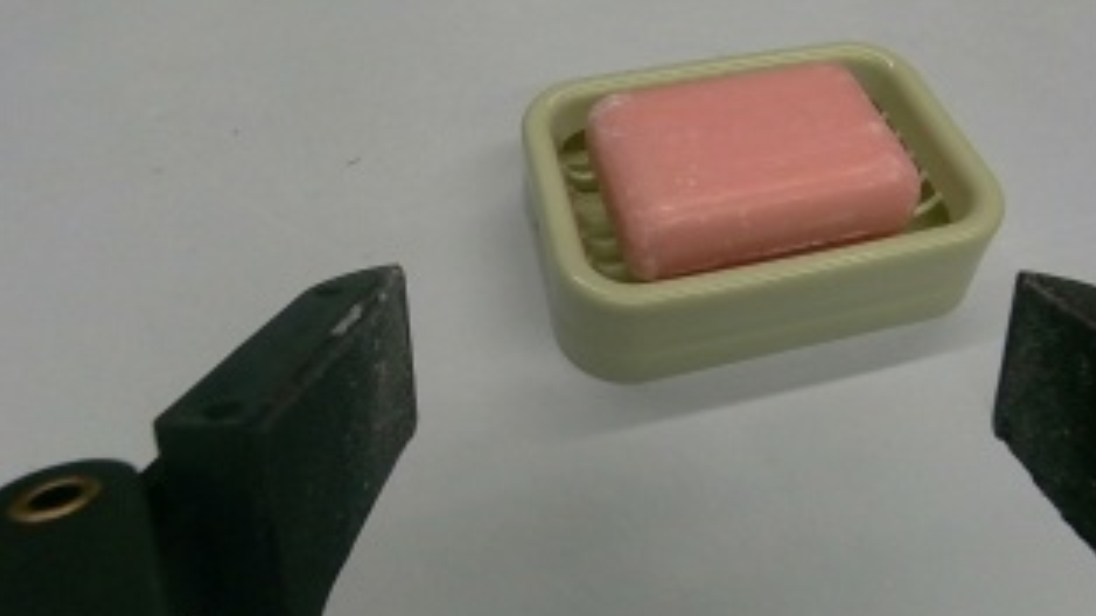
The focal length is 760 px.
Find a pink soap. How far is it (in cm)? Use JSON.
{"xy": [751, 162], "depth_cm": 18.9}
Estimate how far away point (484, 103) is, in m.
0.266
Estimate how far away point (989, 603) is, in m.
0.171
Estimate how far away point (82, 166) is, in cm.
24.2
